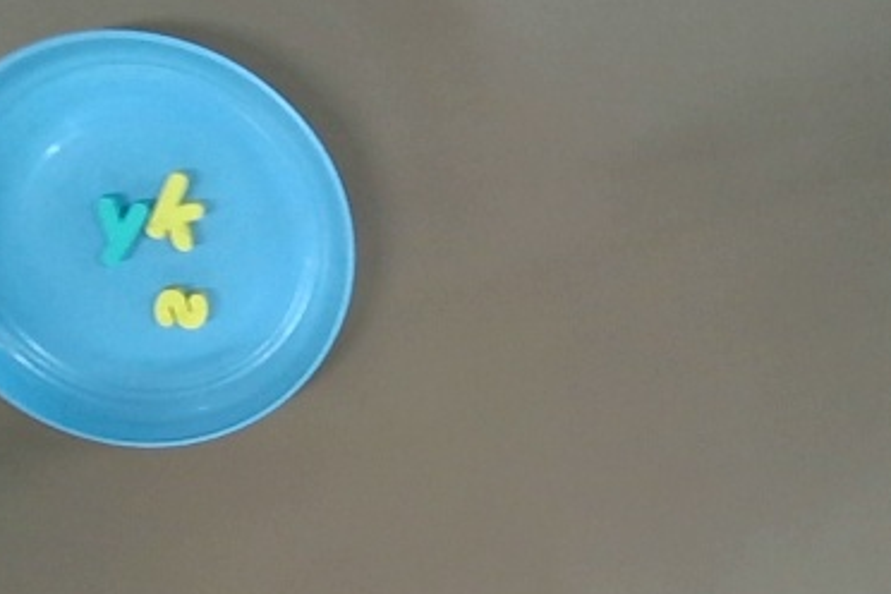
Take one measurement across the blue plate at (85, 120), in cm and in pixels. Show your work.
Actual span ≈ 19.6 cm
Edges: (131, 32), (131, 444)
Span in the image = 444 − 32 = 412 px
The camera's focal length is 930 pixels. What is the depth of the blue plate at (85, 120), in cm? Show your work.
Distance from the camera = focal length × actual span ÷ span in the image = 930 × 19.6 ÷ 412 = 44.2 cm
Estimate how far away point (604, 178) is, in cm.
45.7
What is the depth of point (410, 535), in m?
0.535
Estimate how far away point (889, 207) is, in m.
0.479
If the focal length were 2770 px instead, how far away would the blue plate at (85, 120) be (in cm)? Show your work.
Distance from the camera = focal length × actual span ÷ span in the image = 2770 × 19.6 ÷ 412 = 131.8 cm
